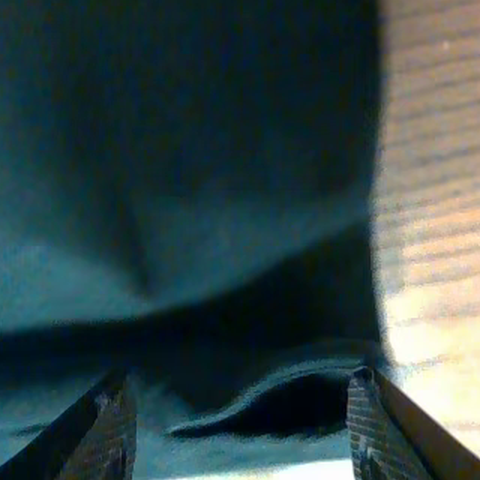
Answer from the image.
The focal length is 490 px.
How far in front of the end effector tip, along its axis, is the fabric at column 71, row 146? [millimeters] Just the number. 28
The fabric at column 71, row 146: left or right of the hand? left
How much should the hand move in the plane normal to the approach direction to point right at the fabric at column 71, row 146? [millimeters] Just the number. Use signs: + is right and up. (-35, 44)
